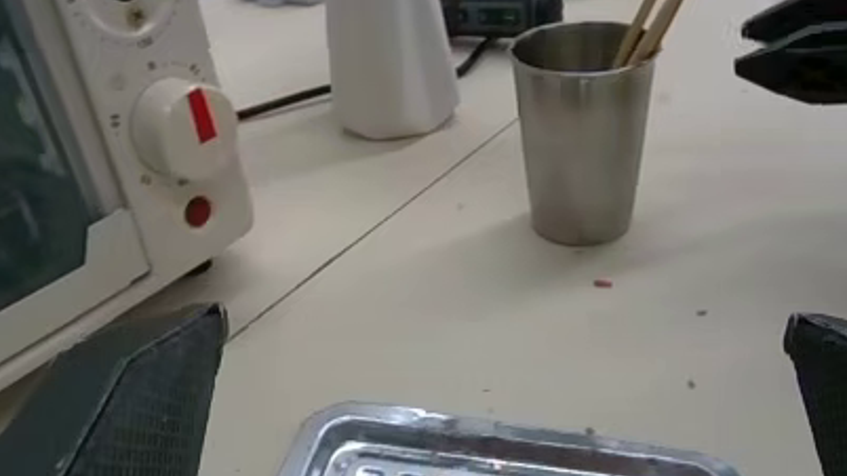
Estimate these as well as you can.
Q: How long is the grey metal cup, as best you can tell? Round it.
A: around 0.10 m
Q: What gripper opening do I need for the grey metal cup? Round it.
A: around 0.05 m
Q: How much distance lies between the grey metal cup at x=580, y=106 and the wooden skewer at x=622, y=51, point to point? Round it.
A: around 0.04 m
